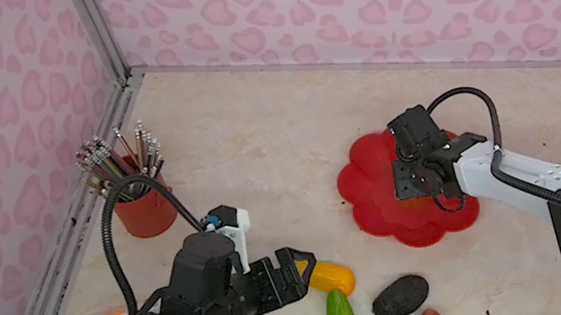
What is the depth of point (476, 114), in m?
1.159
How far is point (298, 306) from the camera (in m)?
0.904
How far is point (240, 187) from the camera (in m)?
1.047
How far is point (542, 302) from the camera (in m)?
0.911
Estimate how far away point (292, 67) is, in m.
1.260
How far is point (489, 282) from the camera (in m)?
0.926
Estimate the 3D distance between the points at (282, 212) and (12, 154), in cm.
44.4
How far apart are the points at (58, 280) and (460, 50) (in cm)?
87.7
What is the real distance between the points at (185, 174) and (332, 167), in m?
0.276
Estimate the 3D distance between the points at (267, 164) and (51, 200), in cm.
38.3
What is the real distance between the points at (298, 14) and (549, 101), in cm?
54.5
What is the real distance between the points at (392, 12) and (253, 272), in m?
0.636
